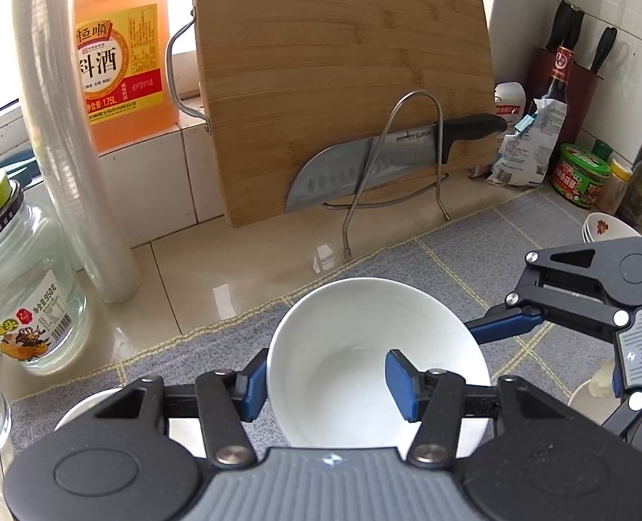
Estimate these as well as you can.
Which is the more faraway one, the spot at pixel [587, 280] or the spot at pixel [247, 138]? spot at pixel [247, 138]
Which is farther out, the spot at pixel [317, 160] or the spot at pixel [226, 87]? spot at pixel [317, 160]
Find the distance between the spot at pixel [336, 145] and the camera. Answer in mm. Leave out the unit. 267
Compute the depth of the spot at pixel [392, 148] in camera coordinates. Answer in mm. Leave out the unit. 287
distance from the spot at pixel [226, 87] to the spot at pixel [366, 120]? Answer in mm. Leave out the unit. 124
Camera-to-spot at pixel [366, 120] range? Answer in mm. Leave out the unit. 274
